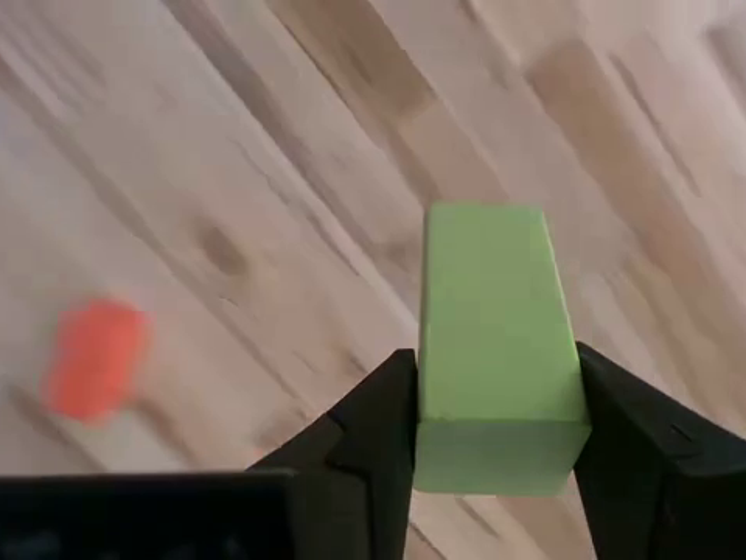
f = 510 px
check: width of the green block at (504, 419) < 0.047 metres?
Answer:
yes
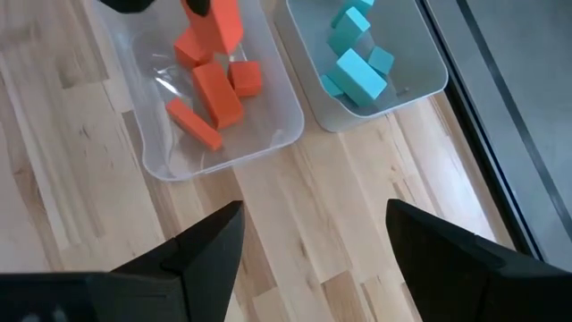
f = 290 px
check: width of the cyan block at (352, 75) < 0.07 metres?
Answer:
yes
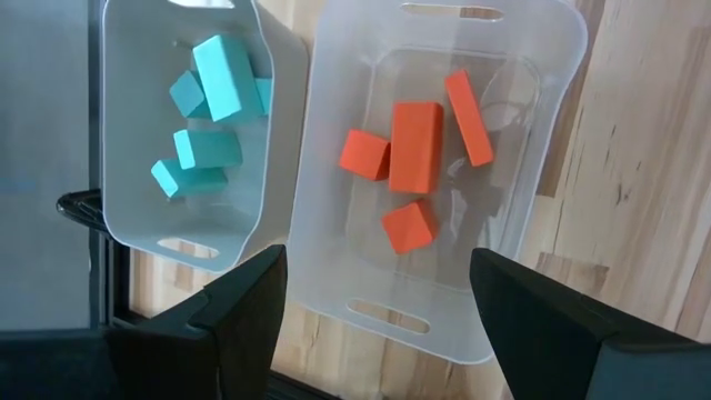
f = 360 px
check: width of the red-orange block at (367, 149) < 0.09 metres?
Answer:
yes
